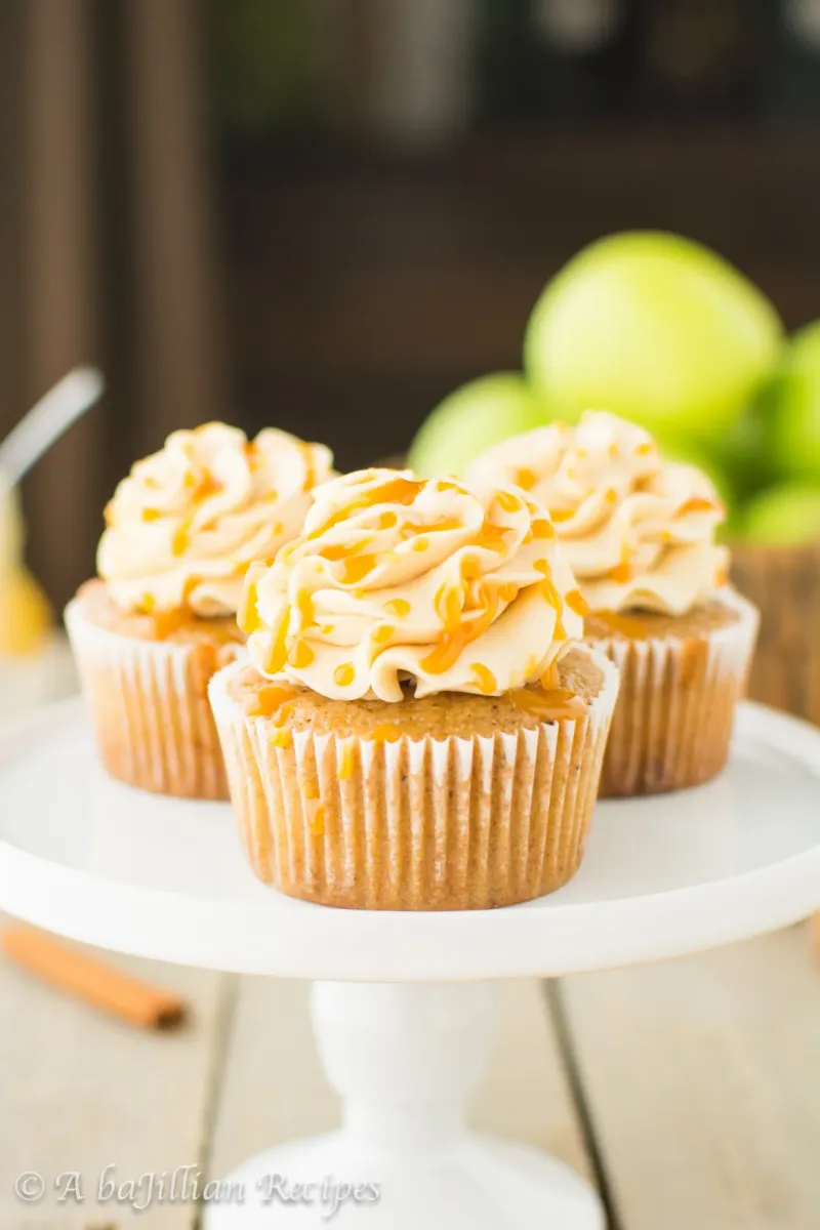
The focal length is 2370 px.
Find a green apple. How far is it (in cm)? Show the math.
Pixel: (652, 334)
Edge pixels: (529, 327), (780, 344)
Apparent size = sqrt((780 - 529)^2 + (344 - 327)^2) = 252 px
Physical size: about 6.8 cm
Depth = focal length * physical size / apparent size = 2370 * 6.8 / 252 = 64.0 cm
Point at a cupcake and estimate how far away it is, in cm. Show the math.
Pixel: (413, 702)
Edge pixels: (406, 905), (420, 481)
Apparent size = sqrt((420 - 406)^2 + (905 - 481)^2) = 424 px
Physical size: about 7.9 cm
Depth = focal length * physical size / apparent size = 2370 * 7.9 / 424 = 44.2 cm
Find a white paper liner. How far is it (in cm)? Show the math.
Pixel: (415, 808)
Edge pixels: (235, 808), (592, 805)
Apparent size = sqrt((592 - 235)^2 + (808 - 805)^2) = 357 px
Physical size: about 6.7 cm
Depth = focal length * physical size / apparent size = 2370 * 6.7 / 357 = 44.5 cm
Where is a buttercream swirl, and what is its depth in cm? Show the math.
Pixel: (414, 591)
Edge pixels: (242, 604), (574, 582)
Apparent size = sqrt((574 - 242)^2 + (604 - 582)^2) = 333 px
Physical size: about 6.1 cm
Depth = focal length * physical size / apparent size = 2370 * 6.1 / 333 = 43.4 cm
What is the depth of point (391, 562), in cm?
43.4
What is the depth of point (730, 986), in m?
0.577
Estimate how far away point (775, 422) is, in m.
0.632
